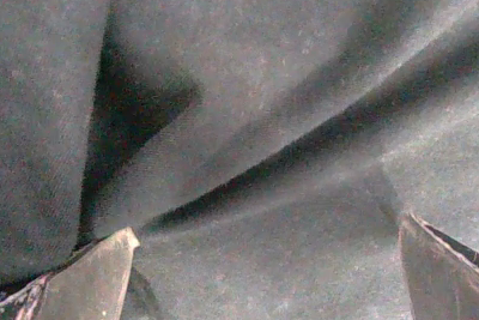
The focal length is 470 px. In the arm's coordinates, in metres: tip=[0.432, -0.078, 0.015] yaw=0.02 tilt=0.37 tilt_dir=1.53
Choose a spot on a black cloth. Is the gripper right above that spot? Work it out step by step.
Black cloth: pixel (241, 72)
Going straight down, the gripper lands at: (262, 229)
Error right in the image ≈ -0.004 m
Error up in the image ≈ 0.055 m
Image right, in the arm's axes = (cos(yaw), sin(yaw)) = (cos(0.02), sin(0.02)) = (1.000, 0.020)
Image up, in the arm's axes = (-sin(yaw), cos(yaw)) = (-0.020, 1.000)
Move = error right × image right + error up × image up = -0.004 × (1.000, 0.020) + 0.055 × (-0.020, 1.000) = (-0.005, 0.055) m
Target = tip + move = (0.432, -0.078) + (-0.005, 0.055) = (0.427, -0.023) m
Distance to move = √((-0.005)² + 0.055²) = 0.055 m
Lined up (within 0.02 m)? 0.055 ≥ 0.02, so no
